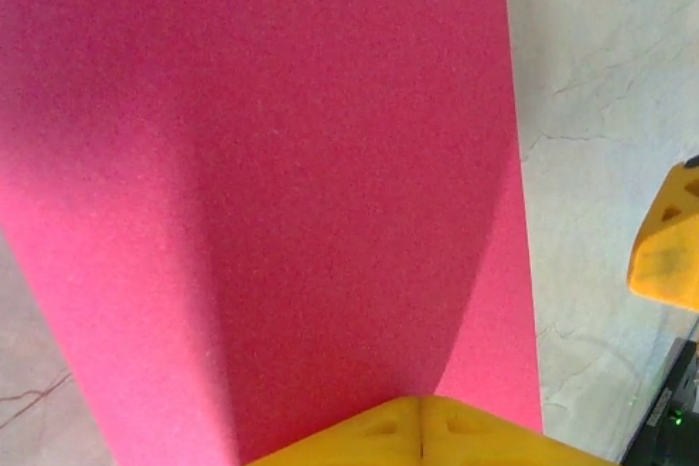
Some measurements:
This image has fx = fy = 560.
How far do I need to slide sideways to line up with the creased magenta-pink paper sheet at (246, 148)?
Left: 22 mm
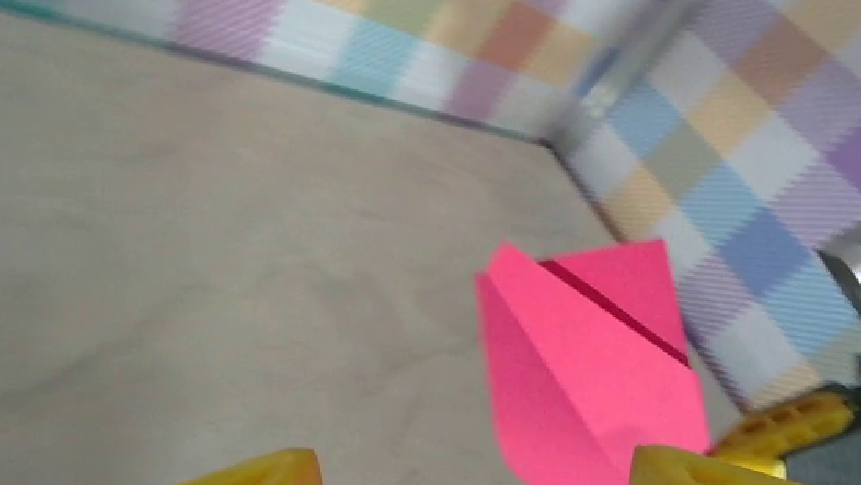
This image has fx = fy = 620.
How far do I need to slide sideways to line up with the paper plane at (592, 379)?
Right: 52 mm
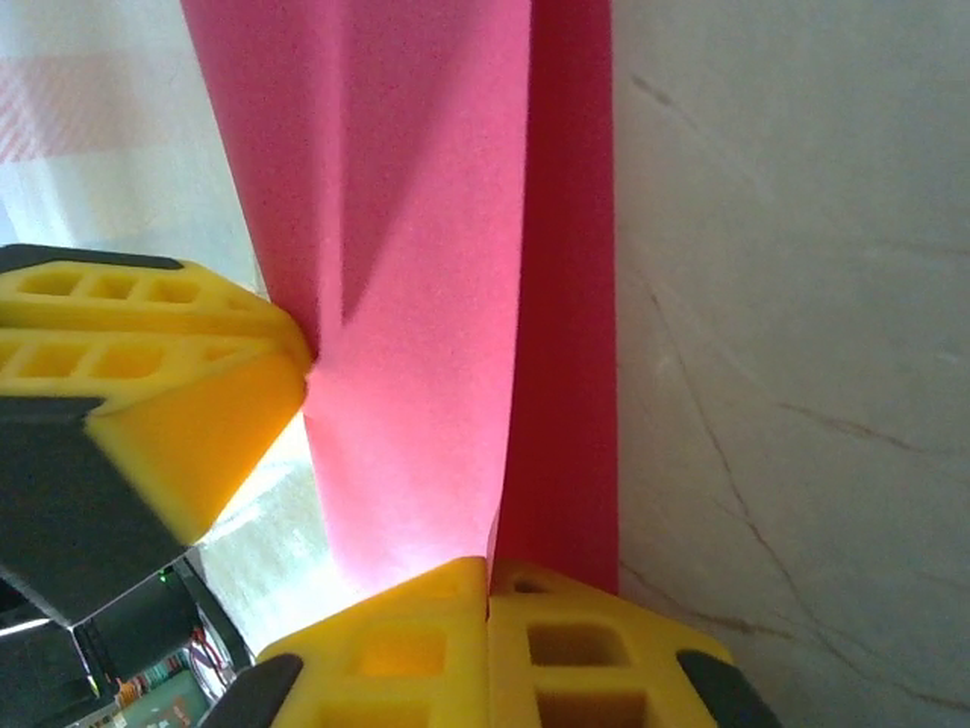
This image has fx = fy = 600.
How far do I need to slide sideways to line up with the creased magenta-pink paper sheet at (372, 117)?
Left: 18 mm
